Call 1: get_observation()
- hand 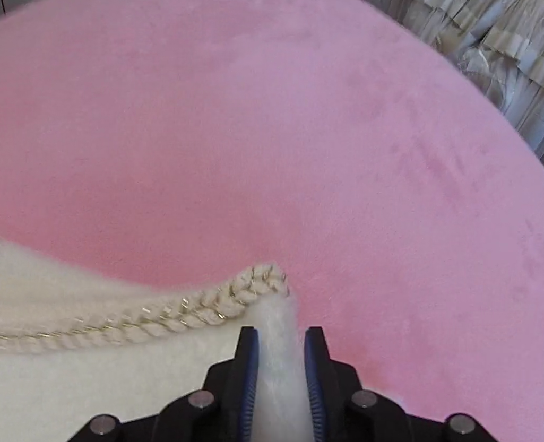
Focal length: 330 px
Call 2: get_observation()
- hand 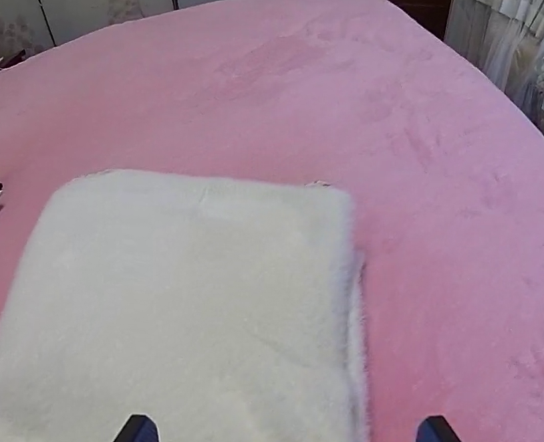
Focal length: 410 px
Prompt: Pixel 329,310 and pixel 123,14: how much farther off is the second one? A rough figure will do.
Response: 1.59 meters

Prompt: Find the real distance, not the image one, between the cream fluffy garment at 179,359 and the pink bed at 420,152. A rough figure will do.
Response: 0.33 meters

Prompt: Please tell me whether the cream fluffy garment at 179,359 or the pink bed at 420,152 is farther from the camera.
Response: the pink bed

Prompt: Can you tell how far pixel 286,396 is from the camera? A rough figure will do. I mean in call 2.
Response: 0.22 meters

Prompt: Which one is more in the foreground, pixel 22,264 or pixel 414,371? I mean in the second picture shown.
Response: pixel 414,371

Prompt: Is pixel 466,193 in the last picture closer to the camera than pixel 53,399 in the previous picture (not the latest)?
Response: nope

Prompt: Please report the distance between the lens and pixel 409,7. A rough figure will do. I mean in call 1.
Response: 0.96 meters

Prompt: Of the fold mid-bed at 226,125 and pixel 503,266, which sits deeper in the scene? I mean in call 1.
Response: the fold mid-bed at 226,125

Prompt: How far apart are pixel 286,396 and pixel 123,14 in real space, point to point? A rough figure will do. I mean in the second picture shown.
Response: 2.18 meters

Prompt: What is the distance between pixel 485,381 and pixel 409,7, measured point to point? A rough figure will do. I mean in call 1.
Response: 1.30 meters

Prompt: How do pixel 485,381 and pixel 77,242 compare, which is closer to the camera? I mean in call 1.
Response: pixel 485,381

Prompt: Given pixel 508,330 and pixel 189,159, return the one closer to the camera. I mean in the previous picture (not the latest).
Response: pixel 508,330

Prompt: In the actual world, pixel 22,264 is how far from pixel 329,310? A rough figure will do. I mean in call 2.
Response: 0.25 meters

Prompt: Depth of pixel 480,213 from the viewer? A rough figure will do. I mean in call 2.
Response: 0.35 meters

